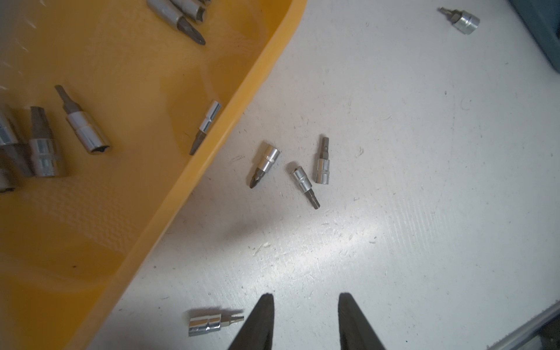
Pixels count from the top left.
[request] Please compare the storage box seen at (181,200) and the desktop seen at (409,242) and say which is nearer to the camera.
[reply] The storage box.
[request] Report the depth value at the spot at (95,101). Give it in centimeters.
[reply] 12 cm.
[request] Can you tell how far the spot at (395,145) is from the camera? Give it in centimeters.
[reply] 17 cm.
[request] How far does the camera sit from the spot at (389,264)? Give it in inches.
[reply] 7 in.
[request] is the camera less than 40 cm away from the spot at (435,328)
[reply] Yes.
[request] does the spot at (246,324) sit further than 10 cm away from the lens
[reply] No.
